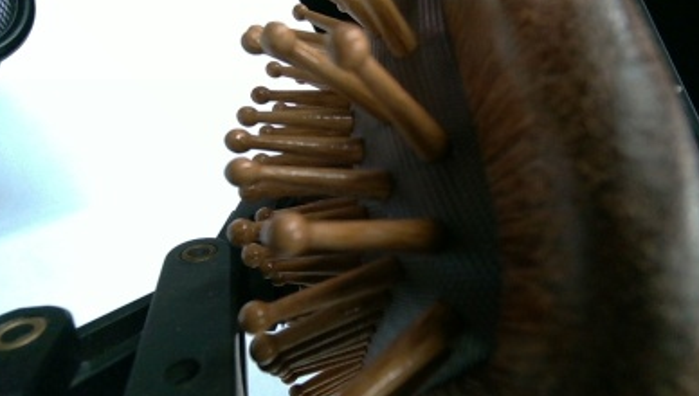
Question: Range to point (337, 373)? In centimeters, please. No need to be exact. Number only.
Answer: 9

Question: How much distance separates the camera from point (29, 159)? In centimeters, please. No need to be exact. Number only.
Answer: 22

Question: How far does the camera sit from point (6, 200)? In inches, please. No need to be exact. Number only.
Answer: 8

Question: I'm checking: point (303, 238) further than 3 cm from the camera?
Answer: Yes

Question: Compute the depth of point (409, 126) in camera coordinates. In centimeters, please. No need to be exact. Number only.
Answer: 6

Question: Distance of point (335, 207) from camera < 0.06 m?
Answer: No

